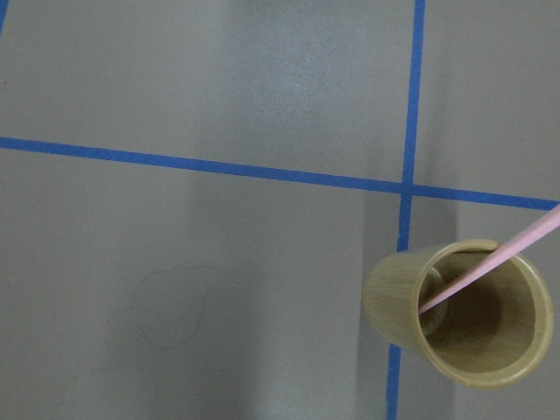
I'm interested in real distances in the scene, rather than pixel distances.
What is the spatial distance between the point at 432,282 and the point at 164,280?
0.756ft

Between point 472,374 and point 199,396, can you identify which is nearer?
point 472,374

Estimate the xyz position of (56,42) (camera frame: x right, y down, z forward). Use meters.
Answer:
(-0.211, -0.156, 0.378)

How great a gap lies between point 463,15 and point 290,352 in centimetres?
35.8

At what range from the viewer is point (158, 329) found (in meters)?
0.344

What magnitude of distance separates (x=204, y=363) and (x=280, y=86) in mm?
256

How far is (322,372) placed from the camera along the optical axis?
34.3 cm

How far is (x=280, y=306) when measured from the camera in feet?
1.148

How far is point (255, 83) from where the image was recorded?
37.8 cm

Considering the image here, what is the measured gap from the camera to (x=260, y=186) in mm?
364

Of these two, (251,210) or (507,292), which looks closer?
(507,292)

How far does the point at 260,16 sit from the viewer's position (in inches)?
15.25

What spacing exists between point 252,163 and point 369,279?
0.145 meters

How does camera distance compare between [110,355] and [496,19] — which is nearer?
[110,355]

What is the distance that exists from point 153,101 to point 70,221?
0.130 m

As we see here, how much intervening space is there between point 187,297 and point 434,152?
0.843 feet

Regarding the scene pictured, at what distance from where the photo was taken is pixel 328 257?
0.357 meters

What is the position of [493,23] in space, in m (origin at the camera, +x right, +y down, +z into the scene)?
(0.207, -0.181, 0.393)

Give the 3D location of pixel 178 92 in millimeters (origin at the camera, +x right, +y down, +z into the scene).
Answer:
(-94, -108, 374)

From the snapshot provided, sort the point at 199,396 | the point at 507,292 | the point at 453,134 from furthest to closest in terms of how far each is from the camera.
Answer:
the point at 453,134 > the point at 199,396 > the point at 507,292

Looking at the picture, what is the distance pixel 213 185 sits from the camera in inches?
14.30

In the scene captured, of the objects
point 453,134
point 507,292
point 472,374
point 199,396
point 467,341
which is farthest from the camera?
point 453,134

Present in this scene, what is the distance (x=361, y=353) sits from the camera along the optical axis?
13.62 inches
